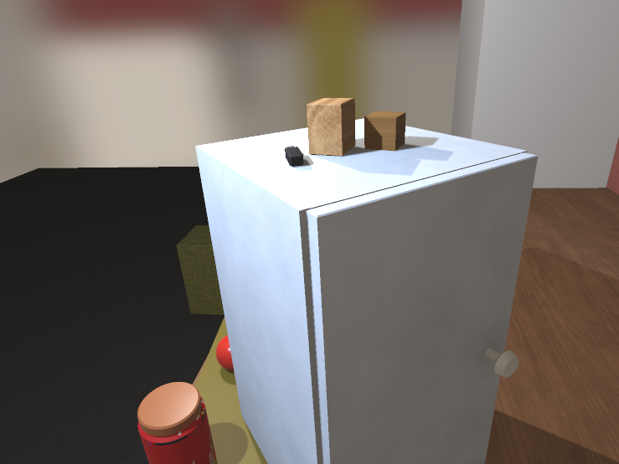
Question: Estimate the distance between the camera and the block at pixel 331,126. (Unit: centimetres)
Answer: ~39.1 cm

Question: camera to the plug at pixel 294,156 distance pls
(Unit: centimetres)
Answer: ~37.3 cm

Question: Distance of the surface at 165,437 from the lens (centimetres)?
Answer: ~49.6 cm

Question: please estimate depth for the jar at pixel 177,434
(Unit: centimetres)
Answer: ~49.9 cm

